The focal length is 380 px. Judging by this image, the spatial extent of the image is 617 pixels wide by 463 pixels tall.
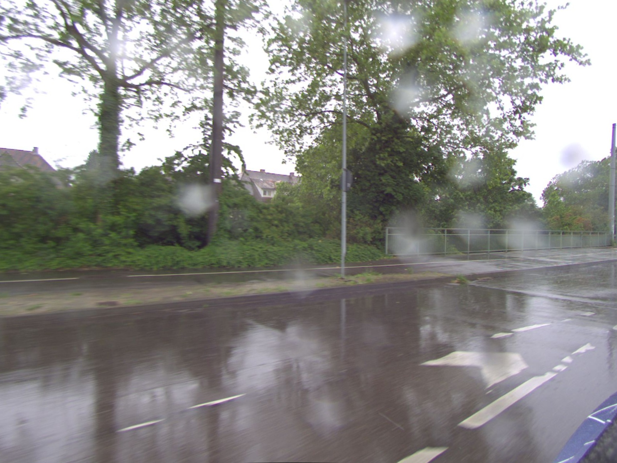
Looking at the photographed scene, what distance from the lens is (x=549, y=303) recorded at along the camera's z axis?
27.1 ft

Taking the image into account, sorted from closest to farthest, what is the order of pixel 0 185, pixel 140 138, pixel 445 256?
pixel 0 185, pixel 140 138, pixel 445 256

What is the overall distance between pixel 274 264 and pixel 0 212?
8.03m

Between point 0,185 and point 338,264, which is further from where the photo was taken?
point 338,264

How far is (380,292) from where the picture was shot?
975 cm

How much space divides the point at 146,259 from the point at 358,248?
8185 millimetres

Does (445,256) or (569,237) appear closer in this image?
(445,256)

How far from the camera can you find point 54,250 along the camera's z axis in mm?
10888

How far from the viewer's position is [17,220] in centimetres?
1105

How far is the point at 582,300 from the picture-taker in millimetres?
8631

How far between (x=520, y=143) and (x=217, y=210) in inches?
478

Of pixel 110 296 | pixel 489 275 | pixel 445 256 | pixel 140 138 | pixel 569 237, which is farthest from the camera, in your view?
pixel 569 237

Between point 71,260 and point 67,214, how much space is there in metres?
1.37

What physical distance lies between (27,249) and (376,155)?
1363 centimetres

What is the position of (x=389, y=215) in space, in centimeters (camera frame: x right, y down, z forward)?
(369, -73, 1764)

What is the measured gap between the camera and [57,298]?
23.1 feet

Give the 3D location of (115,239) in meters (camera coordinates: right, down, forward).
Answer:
(-5.77, 0.22, 11.26)

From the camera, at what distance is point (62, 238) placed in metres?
12.2

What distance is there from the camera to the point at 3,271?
992 centimetres

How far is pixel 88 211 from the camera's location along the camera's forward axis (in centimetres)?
1149

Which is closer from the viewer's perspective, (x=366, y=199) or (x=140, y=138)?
(x=140, y=138)

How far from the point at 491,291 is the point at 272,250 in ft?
23.0

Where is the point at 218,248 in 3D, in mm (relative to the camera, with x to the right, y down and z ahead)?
(-3026, 560, 12760)
